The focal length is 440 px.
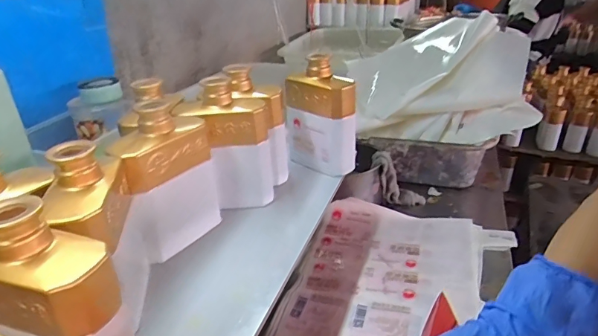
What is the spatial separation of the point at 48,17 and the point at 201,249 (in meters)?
0.45

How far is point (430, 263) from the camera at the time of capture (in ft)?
2.07

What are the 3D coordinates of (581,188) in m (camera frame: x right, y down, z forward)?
(0.746, 0.054, 1.155)

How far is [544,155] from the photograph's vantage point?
138.8 cm

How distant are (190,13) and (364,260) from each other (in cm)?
71.4

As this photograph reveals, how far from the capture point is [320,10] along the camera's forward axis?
1912 millimetres

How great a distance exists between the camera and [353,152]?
0.63 meters

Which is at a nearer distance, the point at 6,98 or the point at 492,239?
the point at 6,98

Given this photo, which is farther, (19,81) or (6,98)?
(19,81)

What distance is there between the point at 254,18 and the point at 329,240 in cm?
80.7

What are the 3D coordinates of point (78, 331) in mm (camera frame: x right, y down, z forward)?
(-141, 104, 279)

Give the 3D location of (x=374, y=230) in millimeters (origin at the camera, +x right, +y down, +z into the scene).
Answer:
(122, 100, 704)

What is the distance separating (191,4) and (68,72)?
0.41 m

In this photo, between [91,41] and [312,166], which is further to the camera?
[91,41]

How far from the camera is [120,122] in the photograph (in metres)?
0.50

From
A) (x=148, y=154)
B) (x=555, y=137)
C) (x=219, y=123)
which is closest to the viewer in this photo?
(x=148, y=154)

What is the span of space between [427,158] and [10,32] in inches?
27.06

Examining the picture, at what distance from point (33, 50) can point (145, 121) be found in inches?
13.81

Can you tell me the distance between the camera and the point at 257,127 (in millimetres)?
525

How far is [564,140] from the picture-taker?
1321 mm

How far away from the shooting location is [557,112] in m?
1.38

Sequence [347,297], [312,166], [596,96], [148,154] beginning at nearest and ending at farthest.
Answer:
[148,154], [347,297], [312,166], [596,96]

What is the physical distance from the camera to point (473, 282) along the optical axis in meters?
0.60
